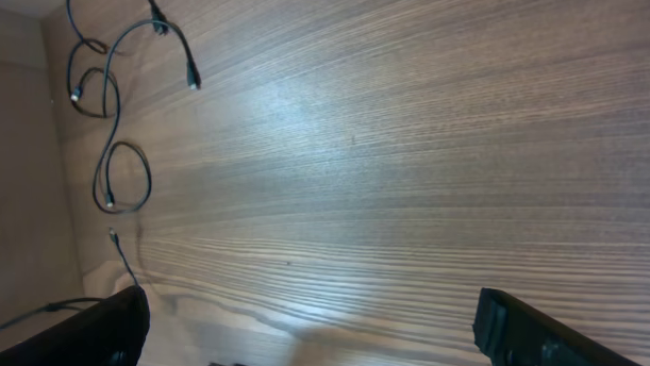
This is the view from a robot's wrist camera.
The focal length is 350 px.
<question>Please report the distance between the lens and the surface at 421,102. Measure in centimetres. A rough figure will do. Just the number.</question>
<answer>38</answer>
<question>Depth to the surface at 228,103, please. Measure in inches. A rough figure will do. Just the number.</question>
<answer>20</answer>
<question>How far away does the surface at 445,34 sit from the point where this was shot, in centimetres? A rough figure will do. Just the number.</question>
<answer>36</answer>
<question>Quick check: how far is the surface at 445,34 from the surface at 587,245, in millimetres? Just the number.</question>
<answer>250</answer>
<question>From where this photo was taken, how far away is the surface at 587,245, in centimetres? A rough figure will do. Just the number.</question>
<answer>33</answer>
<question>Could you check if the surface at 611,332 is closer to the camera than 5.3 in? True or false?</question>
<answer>false</answer>
